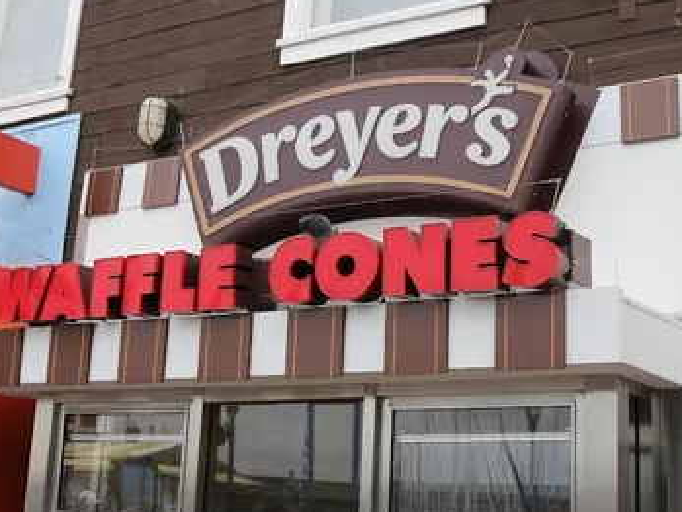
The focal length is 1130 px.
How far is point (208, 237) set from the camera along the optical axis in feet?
23.4

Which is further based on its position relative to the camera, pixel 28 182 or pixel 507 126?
pixel 28 182

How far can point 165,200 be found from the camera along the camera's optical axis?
7.69 metres

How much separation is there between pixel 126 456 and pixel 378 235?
1997mm

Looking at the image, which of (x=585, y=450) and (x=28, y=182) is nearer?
(x=585, y=450)

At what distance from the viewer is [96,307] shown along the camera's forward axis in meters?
6.33

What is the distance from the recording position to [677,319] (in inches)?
218

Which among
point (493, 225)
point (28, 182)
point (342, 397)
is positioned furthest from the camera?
point (28, 182)

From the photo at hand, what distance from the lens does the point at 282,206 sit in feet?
22.3

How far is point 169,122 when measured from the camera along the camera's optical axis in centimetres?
799

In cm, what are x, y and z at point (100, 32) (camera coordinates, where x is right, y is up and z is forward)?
(-185, 173, 881)

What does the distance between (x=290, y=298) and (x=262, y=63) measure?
8.80 feet

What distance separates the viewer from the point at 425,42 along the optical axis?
6.98 meters

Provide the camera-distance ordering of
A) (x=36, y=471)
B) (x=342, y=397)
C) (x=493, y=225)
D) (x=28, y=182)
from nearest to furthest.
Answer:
(x=493, y=225)
(x=342, y=397)
(x=36, y=471)
(x=28, y=182)

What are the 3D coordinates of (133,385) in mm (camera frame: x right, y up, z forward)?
(-1151, -724, 6433)

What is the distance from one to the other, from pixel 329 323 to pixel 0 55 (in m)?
5.50

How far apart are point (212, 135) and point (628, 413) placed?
11.0 feet

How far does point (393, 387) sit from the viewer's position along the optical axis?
5.70 metres

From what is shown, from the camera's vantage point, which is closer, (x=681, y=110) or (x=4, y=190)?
(x=681, y=110)

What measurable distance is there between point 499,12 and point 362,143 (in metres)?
1.19

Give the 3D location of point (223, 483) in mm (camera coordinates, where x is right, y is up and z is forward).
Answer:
(-645, -1264, 6379)

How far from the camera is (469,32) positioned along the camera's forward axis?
6.82m

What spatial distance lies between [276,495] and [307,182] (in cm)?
182
